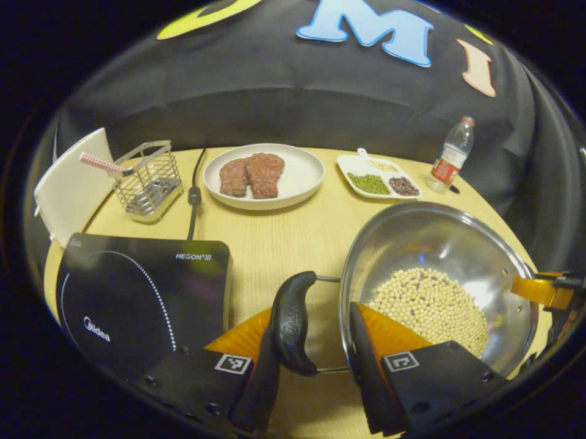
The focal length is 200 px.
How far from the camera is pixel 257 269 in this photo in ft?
0.717

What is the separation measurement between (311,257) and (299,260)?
1.6cm

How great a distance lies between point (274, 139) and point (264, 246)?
1.075 ft

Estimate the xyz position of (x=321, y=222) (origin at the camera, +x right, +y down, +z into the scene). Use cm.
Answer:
(4.1, 0.5, 28.1)

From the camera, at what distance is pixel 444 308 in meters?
0.157

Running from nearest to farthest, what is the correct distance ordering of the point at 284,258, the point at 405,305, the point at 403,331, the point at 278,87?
the point at 403,331
the point at 405,305
the point at 284,258
the point at 278,87

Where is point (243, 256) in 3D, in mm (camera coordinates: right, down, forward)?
(-62, 52, 231)

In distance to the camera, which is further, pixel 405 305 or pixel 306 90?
pixel 306 90

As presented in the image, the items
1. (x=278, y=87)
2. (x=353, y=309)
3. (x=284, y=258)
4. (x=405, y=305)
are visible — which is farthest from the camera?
(x=278, y=87)

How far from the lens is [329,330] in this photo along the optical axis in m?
0.165

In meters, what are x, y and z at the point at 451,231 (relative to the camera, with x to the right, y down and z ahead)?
(0.201, 0.017, 0.189)

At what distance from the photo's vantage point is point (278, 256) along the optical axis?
0.233m

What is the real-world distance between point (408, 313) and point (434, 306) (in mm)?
38

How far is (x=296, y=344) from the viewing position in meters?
0.089

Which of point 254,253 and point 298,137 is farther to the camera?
point 298,137

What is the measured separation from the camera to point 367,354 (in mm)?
69

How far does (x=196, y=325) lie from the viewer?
11.3 centimetres

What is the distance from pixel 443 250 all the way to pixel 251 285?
24.6 cm

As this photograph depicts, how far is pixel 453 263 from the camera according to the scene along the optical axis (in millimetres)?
191

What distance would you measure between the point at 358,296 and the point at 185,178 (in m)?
0.388

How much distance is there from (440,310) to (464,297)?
0.171 ft

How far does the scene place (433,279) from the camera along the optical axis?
0.626ft

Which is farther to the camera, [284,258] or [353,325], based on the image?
[284,258]
